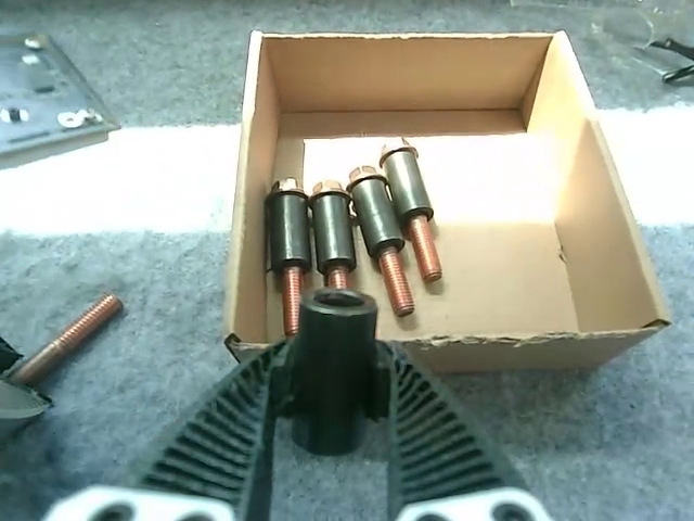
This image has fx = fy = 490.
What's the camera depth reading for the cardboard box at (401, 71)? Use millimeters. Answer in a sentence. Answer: I'd say 254mm.
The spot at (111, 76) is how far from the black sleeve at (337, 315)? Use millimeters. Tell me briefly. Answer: Close to 253mm.
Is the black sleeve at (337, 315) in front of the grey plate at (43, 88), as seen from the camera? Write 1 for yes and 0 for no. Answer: 1
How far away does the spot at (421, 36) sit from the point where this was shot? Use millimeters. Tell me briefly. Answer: 237mm or so.
